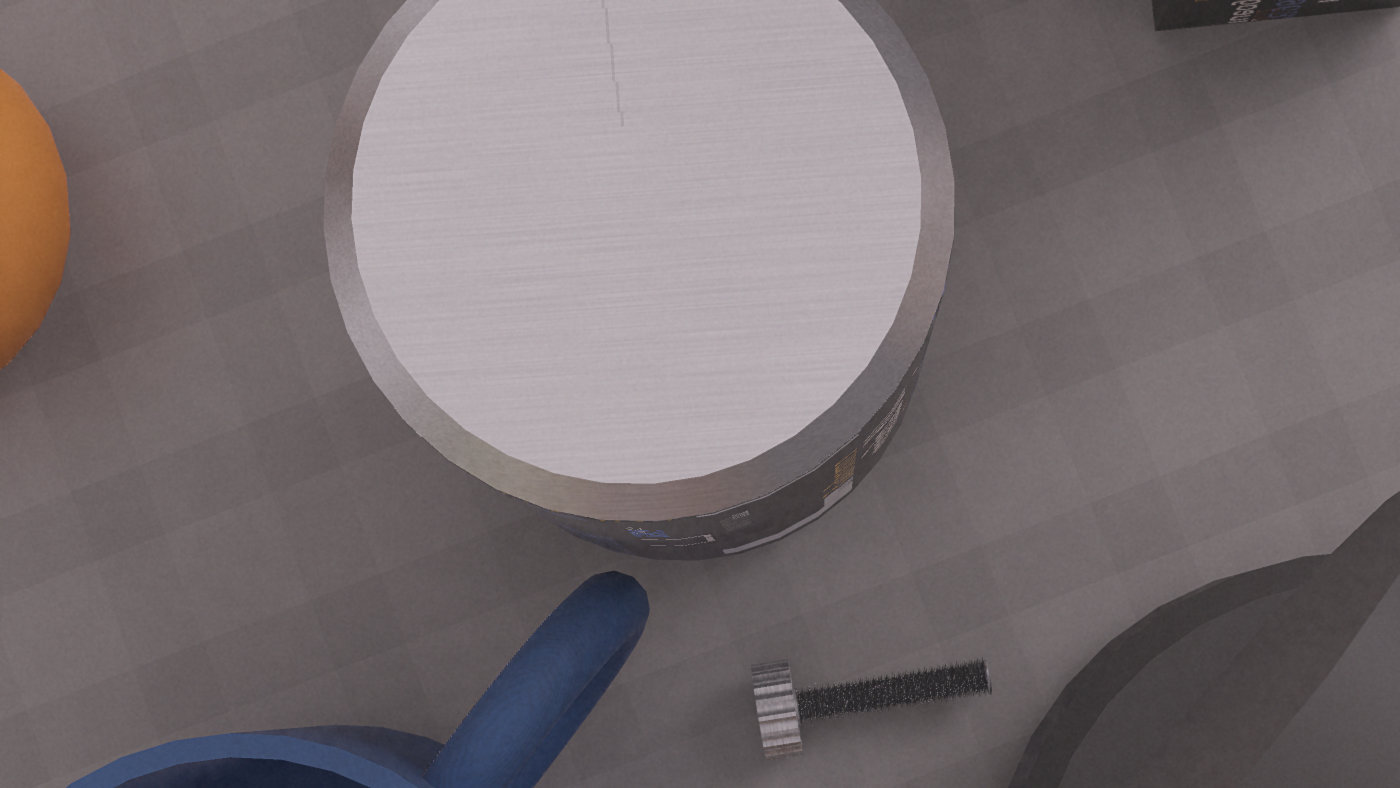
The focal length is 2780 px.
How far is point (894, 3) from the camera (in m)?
0.43
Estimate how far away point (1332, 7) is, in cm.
42.6
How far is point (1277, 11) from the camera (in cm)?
42.5
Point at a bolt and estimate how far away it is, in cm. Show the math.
Position in the image: (796, 707)
Edge pixels: (758, 712), (989, 675)
Apparent span = sqrt((989 - 758)**2 + (712 - 675)**2) = 234 px
Physical span ~ 3.5 cm
Distance from the camera = focal length * physical span / apparent span = 2780 * 3.5 / 234 = 41.6 cm
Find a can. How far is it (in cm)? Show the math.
Position in the image: (645, 253)
Edge pixels: (331, 280), (945, 280)
Apparent span = 945 - 331 = 614 px
Physical span ~ 7.1 cm
Distance from the camera = focal length * physical span / apparent span = 2780 * 7.1 / 614 = 32.1 cm
